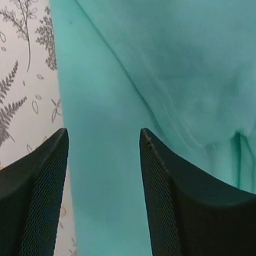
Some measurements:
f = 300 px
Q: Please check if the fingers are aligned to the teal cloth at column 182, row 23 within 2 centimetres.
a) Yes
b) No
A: b
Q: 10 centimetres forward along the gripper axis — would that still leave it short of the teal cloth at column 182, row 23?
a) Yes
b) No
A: b
